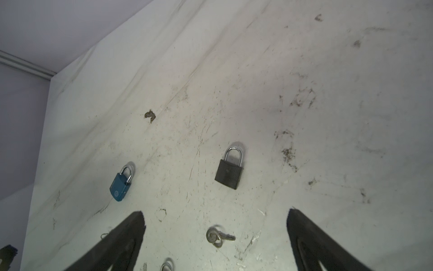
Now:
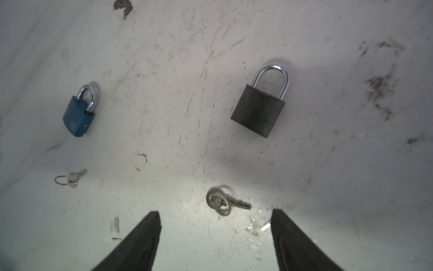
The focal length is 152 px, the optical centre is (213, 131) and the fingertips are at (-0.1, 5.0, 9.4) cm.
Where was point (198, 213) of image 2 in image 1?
[202, 249]
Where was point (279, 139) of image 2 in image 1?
[244, 189]
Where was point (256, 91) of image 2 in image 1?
[225, 163]
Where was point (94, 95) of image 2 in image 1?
[131, 170]
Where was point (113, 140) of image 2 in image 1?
[143, 201]
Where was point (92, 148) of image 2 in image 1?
[128, 208]
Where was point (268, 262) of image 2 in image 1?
out of view
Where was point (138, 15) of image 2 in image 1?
[159, 120]
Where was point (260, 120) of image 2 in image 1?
[230, 179]
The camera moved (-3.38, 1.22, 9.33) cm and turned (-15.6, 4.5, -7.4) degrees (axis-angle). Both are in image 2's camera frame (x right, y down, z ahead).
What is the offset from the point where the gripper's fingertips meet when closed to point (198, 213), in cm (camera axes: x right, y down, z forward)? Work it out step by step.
Same point in image 1: (202, 249)
Lens distortion: small, but non-square pixels can throw off triangulation
Estimated depth ~ 14.7 cm
Right of the camera ~ -1.5 cm
Down from the camera ~ 7.4 cm
From the fingertips = (right, down, depth) - fingertips = (-1.5, 7.4, 14.7) - (-0.1, 5.0, 9.4) = (-1.4, 2.4, 5.3) cm
Between the fingers? no
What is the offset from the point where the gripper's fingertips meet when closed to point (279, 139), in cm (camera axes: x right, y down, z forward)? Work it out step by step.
Same point in image 1: (244, 189)
Lens distortion: small
Without the rotation = (244, 189) rotated by (15.6, -4.5, 7.4) degrees = (226, 147)
Disparity in x = 226 - 279 = -53 px
Pixels from centre = 226 - 213 = 13 px
Depth = (focal length * move right - pixels from centre * move ahead) / disparity = (152 * (-3.38) - 13 * 9.33) / (-53) = (-513.76 - 121.29) / (-53) = -635.05 / (-53) = 12.0 cm
Right of the camera = (x - centre x) * depth / focal length = (279 - 213) * 12.0 / 152 = 5.2 cm
Down from the camera = (y - centre y) * depth / focal length = (139 - 131) * 12.0 / 152 = 0.6 cm
From the fingertips = (right, down, depth) - fingertips = (5.2, 0.6, 12.0) - (-0.1, 5.0, 9.4) = (5.3, -4.4, 2.6) cm
Between the fingers? no
